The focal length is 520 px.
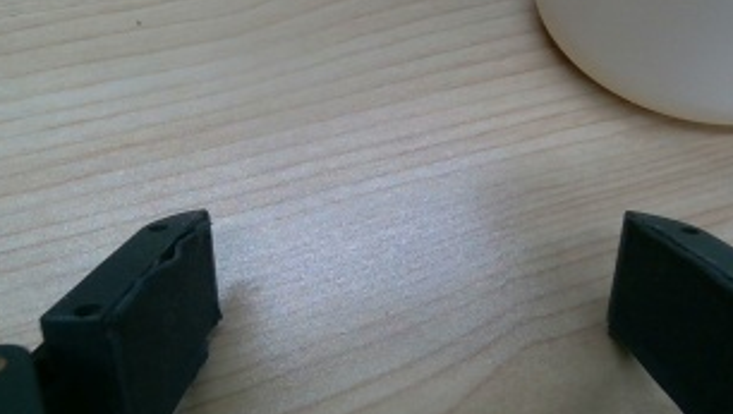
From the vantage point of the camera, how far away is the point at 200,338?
0.268ft

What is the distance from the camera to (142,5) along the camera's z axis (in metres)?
0.145

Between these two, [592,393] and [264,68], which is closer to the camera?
[592,393]

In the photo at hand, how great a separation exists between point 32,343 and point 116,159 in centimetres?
4.3

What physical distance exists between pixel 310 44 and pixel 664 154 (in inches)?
3.61

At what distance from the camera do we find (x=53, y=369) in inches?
2.37

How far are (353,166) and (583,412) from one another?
6.8cm

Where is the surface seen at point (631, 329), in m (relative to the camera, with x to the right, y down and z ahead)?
(0.044, 0.020, 0.086)

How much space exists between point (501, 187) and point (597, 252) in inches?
0.95

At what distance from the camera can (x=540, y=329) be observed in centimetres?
10.2

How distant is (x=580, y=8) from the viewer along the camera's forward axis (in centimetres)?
12.2

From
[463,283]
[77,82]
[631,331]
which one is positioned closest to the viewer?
[631,331]

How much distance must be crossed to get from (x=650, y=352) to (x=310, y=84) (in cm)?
9.4

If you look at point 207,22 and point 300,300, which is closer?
point 300,300

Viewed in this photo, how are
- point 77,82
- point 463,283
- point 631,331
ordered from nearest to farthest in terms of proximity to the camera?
point 631,331, point 463,283, point 77,82

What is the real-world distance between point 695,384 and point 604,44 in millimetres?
80

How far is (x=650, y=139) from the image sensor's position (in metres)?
0.124

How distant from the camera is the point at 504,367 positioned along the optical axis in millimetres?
98

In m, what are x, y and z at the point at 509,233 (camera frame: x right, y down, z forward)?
(0.031, 0.006, 0.112)

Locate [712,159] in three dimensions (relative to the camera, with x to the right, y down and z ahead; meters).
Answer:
(0.081, -0.011, 0.121)

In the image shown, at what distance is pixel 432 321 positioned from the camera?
0.102 m

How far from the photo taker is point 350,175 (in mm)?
118

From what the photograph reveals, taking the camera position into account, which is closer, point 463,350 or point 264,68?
point 463,350
